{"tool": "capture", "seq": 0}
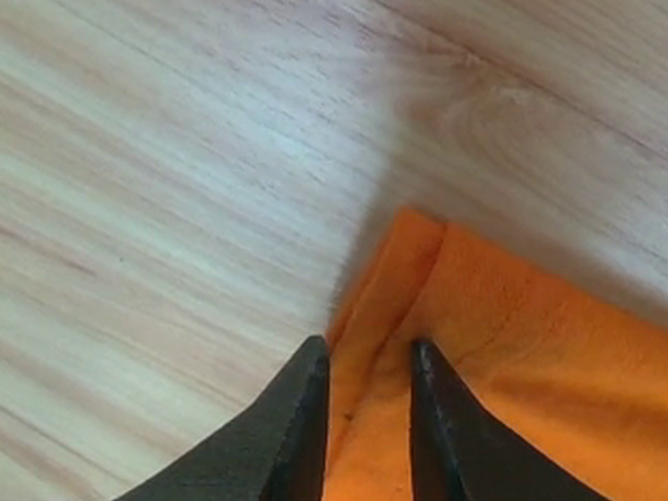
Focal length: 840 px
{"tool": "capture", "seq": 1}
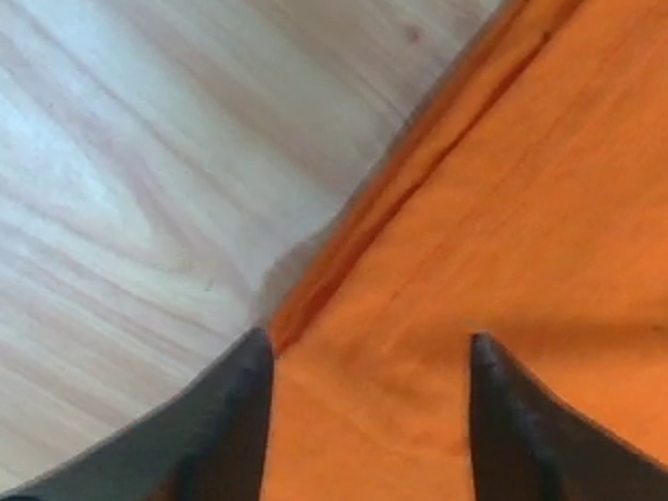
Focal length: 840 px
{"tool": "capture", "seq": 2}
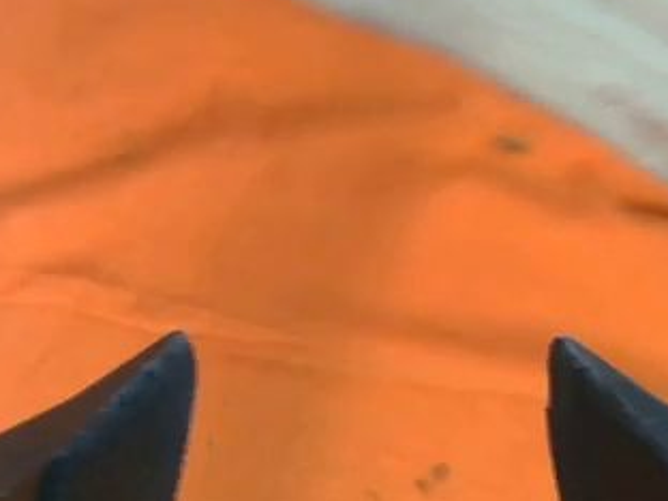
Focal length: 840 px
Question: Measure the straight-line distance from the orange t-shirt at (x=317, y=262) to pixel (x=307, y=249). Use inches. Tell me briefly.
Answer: It's about 0.3 in.

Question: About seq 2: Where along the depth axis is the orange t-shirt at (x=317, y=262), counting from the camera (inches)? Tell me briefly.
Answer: The depth is 12.6 in.

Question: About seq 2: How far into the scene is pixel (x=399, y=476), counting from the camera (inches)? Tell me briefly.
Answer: 13.8 in or so.

